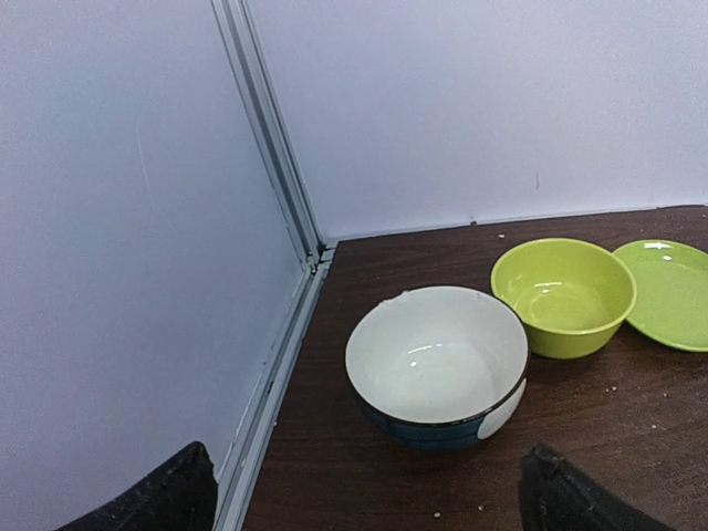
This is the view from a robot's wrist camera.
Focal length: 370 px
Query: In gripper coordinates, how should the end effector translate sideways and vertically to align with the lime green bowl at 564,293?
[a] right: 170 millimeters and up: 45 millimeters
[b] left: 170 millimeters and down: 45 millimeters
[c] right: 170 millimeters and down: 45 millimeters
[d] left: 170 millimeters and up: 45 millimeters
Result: c
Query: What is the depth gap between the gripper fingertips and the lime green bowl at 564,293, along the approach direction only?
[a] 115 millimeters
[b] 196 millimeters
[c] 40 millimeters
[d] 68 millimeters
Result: b
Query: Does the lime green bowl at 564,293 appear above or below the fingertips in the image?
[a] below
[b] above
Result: b
